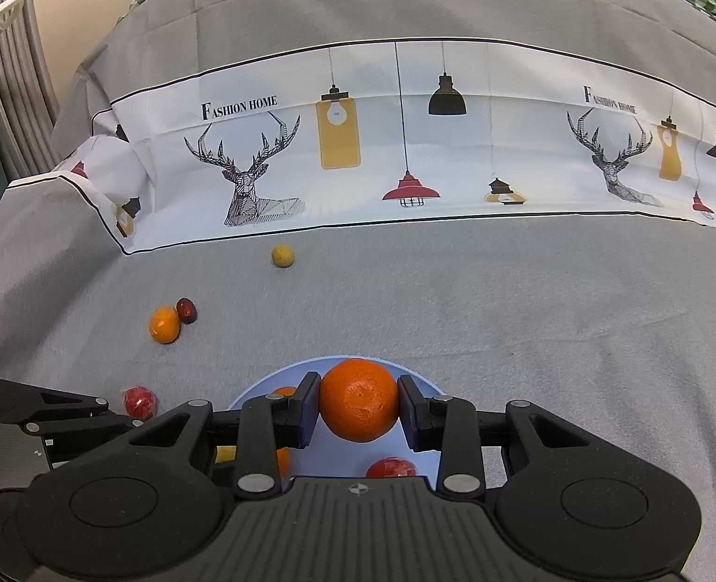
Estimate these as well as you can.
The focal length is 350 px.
In this picture, how far from the camera is the spot at pixel column 495, row 362? Round it. Spell it out.
Answer: Twenty-eight centimetres
In this picture, how far from the camera is the spot at pixel column 342, row 333? Round it. Spell it out.
Answer: Thirty-two centimetres
In this picture, how far from the camera is the spot at pixel column 574, row 71? Round it. Spell it out.
Answer: Thirty-nine centimetres
In this picture, how far from the camera is the spot at pixel column 183, row 73? Round it. Spell it out.
Answer: Forty-four centimetres
In this picture, how far from the camera is the spot at pixel column 642, row 393? Round it. Spell it out.
Answer: Twenty-two centimetres
In this picture, how far from the camera is the spot at pixel column 75, row 185? Round it. Spell it out.
Answer: Thirty-six centimetres
